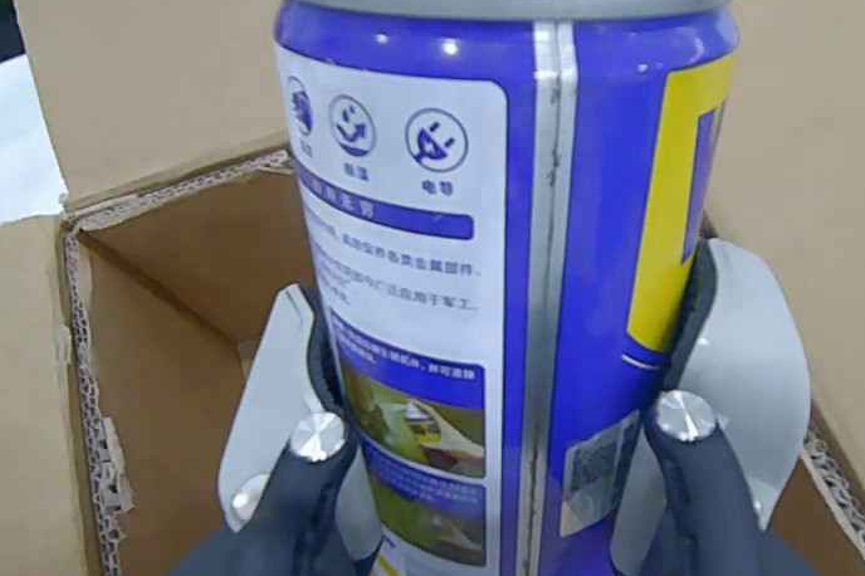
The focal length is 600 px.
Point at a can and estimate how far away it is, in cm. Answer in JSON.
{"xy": [506, 66], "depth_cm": 6.4}
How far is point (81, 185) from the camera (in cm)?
22.7
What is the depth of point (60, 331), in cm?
20.6
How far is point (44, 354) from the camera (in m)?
0.202
